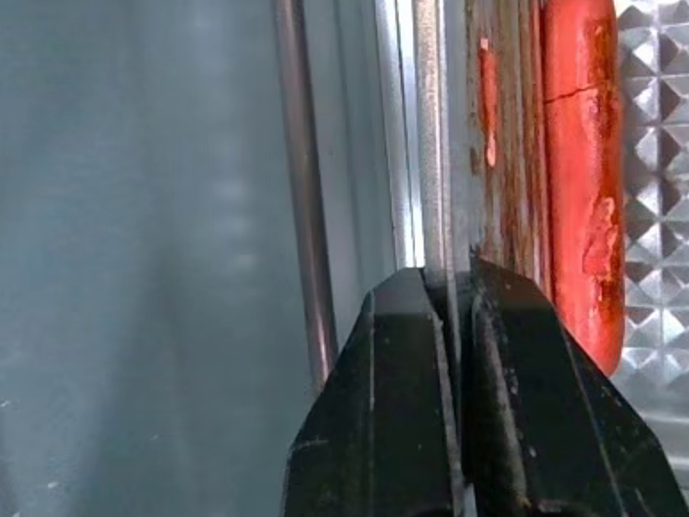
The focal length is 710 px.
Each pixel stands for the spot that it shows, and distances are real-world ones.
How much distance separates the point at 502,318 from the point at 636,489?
2.2 cm

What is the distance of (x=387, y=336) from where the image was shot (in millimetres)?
74

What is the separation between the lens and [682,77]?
22.5cm

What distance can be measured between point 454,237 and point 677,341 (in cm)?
18.1

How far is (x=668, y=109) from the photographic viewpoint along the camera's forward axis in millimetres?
229

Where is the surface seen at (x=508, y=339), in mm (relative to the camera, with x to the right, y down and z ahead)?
(17, 8, 72)

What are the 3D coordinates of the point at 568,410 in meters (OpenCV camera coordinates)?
(0.021, 0.014, 0.065)

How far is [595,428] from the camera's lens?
64 mm

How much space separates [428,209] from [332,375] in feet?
0.08

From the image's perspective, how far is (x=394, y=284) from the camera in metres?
0.08

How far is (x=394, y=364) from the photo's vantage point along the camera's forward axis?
7.0 cm

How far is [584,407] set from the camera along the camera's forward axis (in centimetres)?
6.5

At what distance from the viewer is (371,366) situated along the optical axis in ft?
0.23

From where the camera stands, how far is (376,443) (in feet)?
0.21

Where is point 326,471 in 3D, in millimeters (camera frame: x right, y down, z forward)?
(-1, 19, 62)
